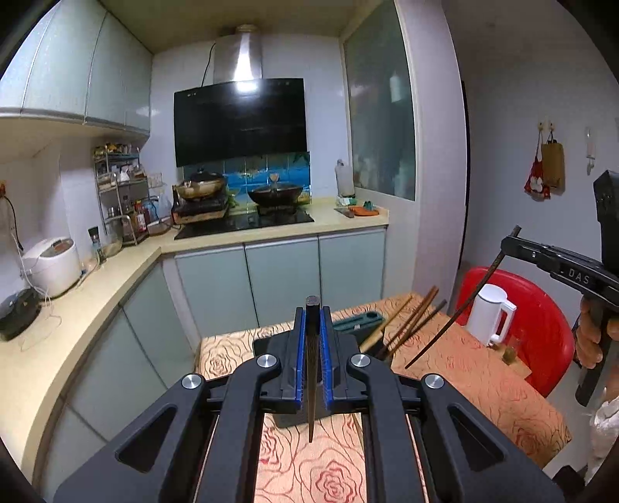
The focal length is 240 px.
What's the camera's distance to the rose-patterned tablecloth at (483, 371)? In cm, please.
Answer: 38cm.
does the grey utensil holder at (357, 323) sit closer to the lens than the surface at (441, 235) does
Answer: Yes.
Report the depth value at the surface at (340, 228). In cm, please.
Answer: 118cm.
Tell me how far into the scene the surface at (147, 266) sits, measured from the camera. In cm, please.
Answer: 84cm.
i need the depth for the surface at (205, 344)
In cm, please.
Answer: 55cm.
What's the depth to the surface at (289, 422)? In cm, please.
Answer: 33cm.
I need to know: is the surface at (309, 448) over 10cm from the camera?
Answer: Yes.
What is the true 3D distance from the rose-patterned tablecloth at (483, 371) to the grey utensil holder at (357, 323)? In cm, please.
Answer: 34cm.
